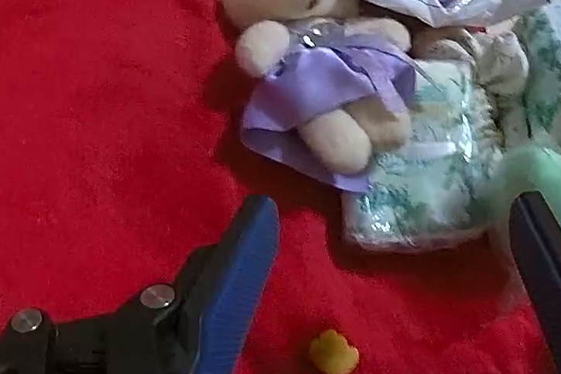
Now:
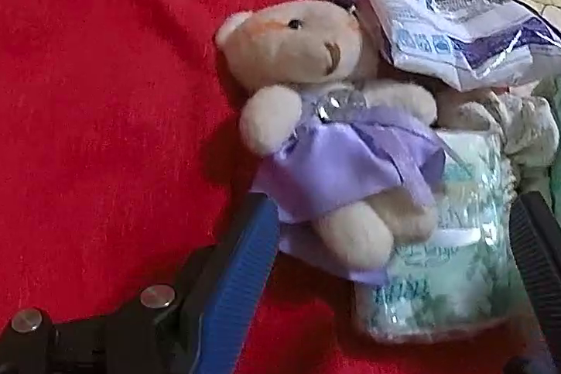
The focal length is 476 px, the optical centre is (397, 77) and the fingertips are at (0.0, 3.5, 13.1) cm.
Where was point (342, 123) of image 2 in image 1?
[323, 47]
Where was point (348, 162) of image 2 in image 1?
[328, 76]
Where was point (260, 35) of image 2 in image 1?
out of view
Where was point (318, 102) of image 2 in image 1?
[303, 33]
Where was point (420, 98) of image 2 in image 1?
[394, 28]
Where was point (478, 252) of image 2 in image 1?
[453, 164]
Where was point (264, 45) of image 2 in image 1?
out of view
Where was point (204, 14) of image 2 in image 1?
out of view
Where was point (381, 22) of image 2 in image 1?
out of view
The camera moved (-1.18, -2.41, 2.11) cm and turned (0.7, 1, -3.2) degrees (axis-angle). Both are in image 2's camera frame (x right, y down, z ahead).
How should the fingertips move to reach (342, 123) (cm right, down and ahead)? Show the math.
Same point in image 1: (323, 47)
Lens distortion: small
Without the rotation = (323, 47) rotated by (-0.7, -1, 3.2) degrees = (316, 48)
Disparity in y = 48 - 123 = -75 px
Pixels from centre = 48 - 77 = -29 px
Depth = (focal length * move down - pixels from centre * move ahead) / disparity = (476 * (-2.41) - (-29) * 2.11) / (-75) = (-1147.16 - (-61.19)) / (-75) = -1085.97 / (-75) = 14.5 cm
Right of the camera = (x - centre x) * depth / focal length = (342 - 397) * 14.5 / 476 = -1.7 cm
Down from the camera = (y - centre y) * depth / focal length = (123 - 77) * 14.5 / 476 = 1.4 cm
Offset = (right, down, depth) - fingertips = (-1.7, 1.4, 14.5) - (0.0, 3.5, 13.1) = (-1.7, -2.1, 1.4) cm
If I closed now, would that point be between the fingertips? no
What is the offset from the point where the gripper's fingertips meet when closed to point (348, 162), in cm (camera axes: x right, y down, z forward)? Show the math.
Same point in image 1: (328, 76)
Lens distortion: small
Without the rotation = (328, 76) rotated by (-0.7, -1, 3.2) degrees = (320, 78)
Disparity in y = 78 - 162 = -84 px
Pixels from centre = 78 - 77 = 1 px
Depth = (focal length * move down - pixels from centre * move ahead) / disparity = (476 * (-2.41) - 1 * 2.11) / (-84) = (-1147.16 - 2.11) / (-84) = -1149.27 / (-84) = 13.7 cm
Right of the camera = (x - centre x) * depth / focal length = (348 - 397) * 13.7 / 476 = -1.4 cm
Down from the camera = (y - centre y) * depth / focal length = (162 - 77) * 13.7 / 476 = 2.4 cm
Offset = (right, down, depth) - fingertips = (-1.4, 2.4, 13.7) - (0.0, 3.5, 13.1) = (-1.4, -1.1, 0.6) cm
If I closed now, would that point be between the fingertips? maybe
